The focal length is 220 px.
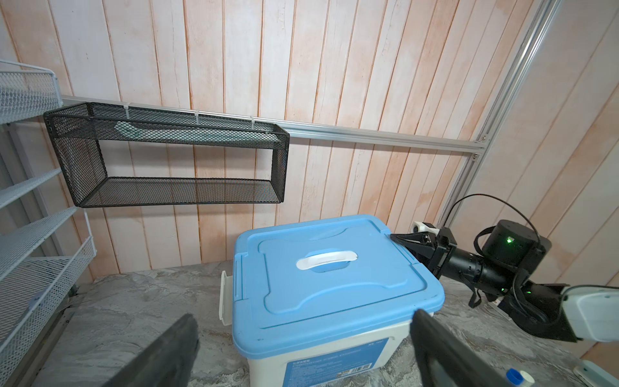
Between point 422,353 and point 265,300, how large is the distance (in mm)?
277

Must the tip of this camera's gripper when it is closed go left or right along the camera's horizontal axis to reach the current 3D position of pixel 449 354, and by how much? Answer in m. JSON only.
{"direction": "right", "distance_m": 0.048}

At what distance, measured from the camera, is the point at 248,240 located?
440 millimetres

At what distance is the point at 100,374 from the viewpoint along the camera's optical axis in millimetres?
368

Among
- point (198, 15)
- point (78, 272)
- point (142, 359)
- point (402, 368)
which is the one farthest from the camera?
point (402, 368)

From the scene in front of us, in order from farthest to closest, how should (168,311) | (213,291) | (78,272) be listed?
(213,291)
(168,311)
(78,272)

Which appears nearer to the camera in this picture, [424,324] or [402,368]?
[424,324]

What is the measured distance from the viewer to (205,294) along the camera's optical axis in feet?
1.747

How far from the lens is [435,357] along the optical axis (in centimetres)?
7.6

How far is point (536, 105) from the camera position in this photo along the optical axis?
25.38 inches

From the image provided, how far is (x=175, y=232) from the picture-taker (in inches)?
21.85

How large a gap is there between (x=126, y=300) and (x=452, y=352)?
0.636 metres

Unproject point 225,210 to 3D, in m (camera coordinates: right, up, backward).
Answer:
(-0.208, -0.027, -0.578)

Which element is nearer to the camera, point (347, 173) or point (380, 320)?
point (380, 320)

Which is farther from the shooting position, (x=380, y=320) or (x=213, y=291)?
(x=213, y=291)

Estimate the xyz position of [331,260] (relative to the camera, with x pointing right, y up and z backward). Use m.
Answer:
(0.053, -0.106, -0.403)

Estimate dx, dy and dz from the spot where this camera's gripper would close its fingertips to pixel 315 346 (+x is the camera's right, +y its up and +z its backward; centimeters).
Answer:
(1.9, -14.9, -22.1)

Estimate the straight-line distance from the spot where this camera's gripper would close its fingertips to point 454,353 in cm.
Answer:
5.5

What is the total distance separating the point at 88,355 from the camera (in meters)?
0.390

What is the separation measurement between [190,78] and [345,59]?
1.158 feet

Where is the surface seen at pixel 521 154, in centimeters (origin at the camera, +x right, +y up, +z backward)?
(68.5, 13.1, -67.7)

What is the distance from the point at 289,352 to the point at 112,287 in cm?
48.1

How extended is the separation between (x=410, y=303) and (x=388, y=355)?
0.157 metres

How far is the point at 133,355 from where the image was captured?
40.0 cm

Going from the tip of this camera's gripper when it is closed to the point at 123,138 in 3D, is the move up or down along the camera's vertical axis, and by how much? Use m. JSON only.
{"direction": "up", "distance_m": 0.134}

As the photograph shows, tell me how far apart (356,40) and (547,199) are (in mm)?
690

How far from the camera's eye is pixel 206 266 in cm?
60.8
